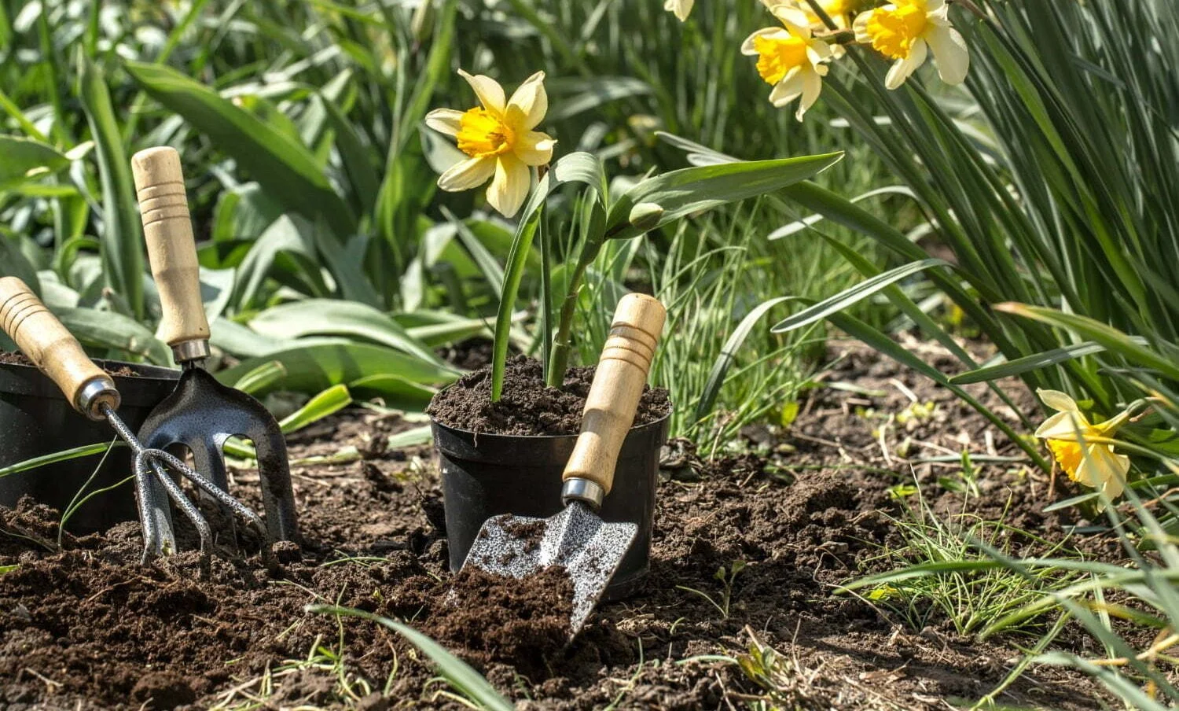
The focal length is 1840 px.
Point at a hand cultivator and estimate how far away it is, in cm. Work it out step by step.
Pixel: (188, 339)
Endpoints: (141, 151), (273, 536)
Size in pixels = √((273 - 141)² + (536 - 151)²) = 407 px
Real size ≈ 25.0 cm
Depth = focal length · real size / size in pixels = 1840 · 25.0 / 407 = 113.0 cm
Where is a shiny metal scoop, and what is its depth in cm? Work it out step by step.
Pixel: (556, 548)
Endpoints: (474, 543), (622, 559)
Size in pixels = √((622 - 474)² + (559 - 543)²) = 149 px
Real size ≈ 8.3 cm
Depth = focal length · real size / size in pixels = 1840 · 8.3 / 149 = 102.5 cm
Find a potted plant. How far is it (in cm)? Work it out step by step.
Pixel: (547, 394)
Endpoints: (455, 567), (540, 75)
Size in pixels = √((540 - 455)² + (567 - 75)²) = 499 px
Real size ≈ 28.9 cm
Depth = focal length · real size / size in pixels = 1840 · 28.9 / 499 = 106.6 cm
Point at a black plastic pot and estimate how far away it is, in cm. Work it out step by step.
Pixel: (539, 486)
Endpoints: (442, 474), (655, 500)
Size in pixels = √((655 - 442)² + (500 - 474)²) = 215 px
Real size ≈ 12.4 cm
Depth = focal length · real size / size in pixels = 1840 · 12.4 / 215 = 106.1 cm
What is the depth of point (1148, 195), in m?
1.142
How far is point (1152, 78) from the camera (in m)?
1.132
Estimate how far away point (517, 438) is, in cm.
104.8
